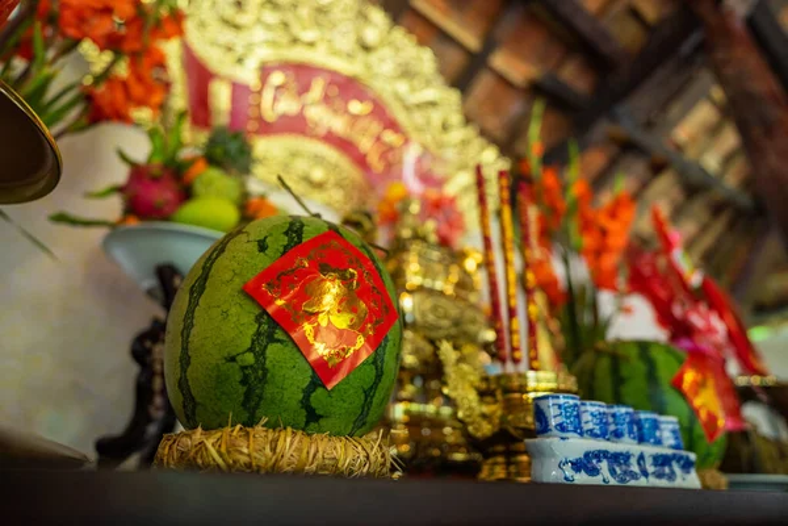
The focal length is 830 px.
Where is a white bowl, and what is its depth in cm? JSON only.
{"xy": [156, 249], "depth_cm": 125.7}
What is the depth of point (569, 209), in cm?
179.4
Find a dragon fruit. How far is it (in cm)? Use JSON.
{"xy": [153, 192], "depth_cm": 128.0}
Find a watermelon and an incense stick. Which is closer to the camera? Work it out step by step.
Watermelon: pixel (259, 350), depth ≈ 83.7 cm
Incense stick: pixel (490, 267), depth ≈ 125.8 cm
Depths: 83.7 < 125.8
Answer: watermelon
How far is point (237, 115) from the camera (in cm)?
177.6
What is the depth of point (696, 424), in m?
1.254
